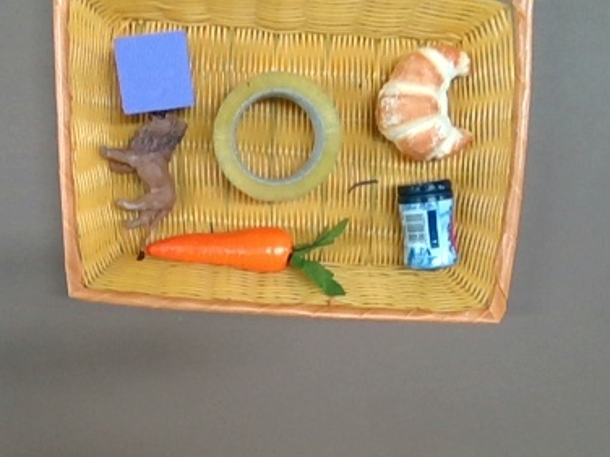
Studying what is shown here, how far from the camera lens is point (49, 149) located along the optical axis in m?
0.58

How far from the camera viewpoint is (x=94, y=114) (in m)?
0.55

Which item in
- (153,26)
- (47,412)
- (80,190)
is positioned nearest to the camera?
(80,190)

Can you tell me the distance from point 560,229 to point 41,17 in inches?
20.75

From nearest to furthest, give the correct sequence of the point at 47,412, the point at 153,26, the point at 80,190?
the point at 80,190 → the point at 153,26 → the point at 47,412

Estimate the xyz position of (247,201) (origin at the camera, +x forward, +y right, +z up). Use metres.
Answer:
(0.603, -0.056, 0.025)

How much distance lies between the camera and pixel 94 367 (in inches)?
23.80

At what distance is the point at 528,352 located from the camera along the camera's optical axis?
2.121 ft

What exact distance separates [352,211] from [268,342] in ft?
0.50

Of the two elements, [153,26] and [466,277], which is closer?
[153,26]

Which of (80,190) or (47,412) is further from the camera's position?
(47,412)

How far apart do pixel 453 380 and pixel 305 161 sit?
26.5 centimetres

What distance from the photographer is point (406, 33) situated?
584mm

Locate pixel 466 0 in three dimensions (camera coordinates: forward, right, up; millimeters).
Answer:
(543, 129, 184)

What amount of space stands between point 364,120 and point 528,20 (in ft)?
0.51

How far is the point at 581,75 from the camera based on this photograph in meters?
0.62

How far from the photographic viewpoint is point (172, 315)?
60.7 centimetres

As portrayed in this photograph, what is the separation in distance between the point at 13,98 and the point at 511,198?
1.507 feet

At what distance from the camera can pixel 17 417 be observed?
0.60 meters

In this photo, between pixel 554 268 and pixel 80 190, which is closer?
pixel 80 190

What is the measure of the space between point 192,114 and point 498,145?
275 mm

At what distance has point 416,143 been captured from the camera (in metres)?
0.57

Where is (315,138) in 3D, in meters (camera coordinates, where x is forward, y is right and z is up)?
(0.580, 0.008, 0.080)
